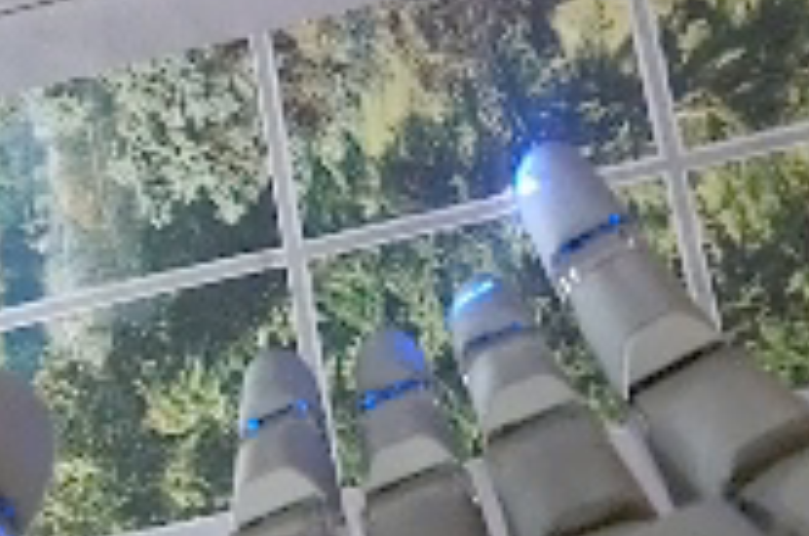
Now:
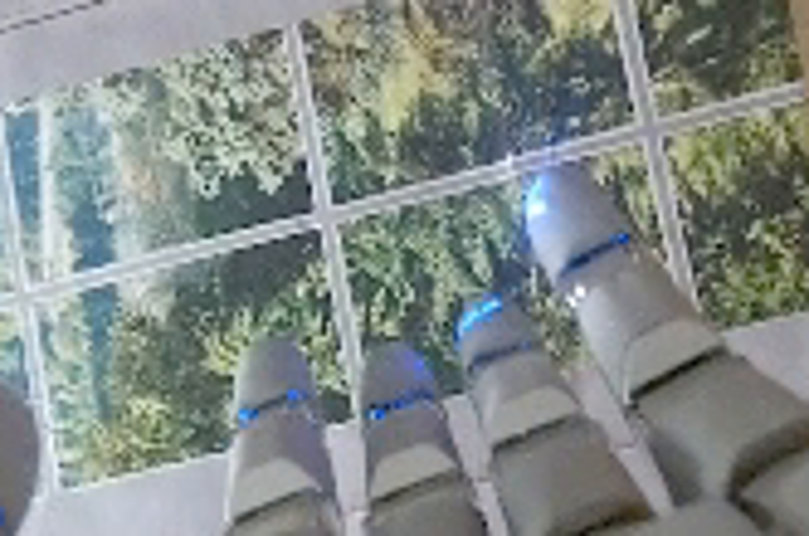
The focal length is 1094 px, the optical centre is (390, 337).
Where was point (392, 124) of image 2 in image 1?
[374, 148]
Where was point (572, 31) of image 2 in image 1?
[584, 49]
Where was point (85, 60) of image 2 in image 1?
[24, 68]
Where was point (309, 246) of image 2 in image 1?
[272, 286]
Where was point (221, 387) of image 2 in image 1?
[164, 445]
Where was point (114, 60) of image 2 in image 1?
[57, 69]
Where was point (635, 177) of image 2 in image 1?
[656, 217]
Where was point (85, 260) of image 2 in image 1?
[10, 295]
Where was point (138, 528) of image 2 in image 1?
out of view
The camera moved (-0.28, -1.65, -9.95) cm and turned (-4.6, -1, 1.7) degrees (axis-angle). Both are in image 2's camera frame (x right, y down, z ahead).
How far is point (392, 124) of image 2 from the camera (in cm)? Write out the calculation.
Same point in image 1: (374, 148)
Lens distortion: small, but non-square pixels can throw off triangulation
Depth by eye ≈ 65.4 cm
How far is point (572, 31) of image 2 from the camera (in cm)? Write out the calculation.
Same point in image 1: (584, 49)
Lens distortion: small, but non-square pixels can throw off triangulation
Depth by eye ≈ 64.3 cm
